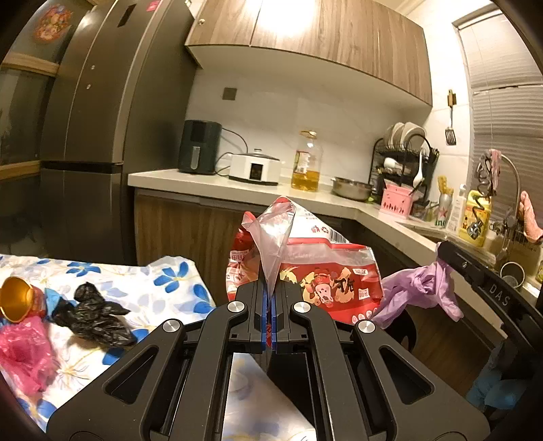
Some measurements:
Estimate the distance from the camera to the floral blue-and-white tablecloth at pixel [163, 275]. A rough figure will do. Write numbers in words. forty-one centimetres
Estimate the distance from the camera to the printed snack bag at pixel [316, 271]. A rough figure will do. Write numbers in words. fifteen centimetres
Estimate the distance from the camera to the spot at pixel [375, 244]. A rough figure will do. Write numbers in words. sixty-five centimetres
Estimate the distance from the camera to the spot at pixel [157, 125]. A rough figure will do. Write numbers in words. eighty-eight centimetres
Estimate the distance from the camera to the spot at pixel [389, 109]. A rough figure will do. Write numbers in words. one hundred twenty-one centimetres
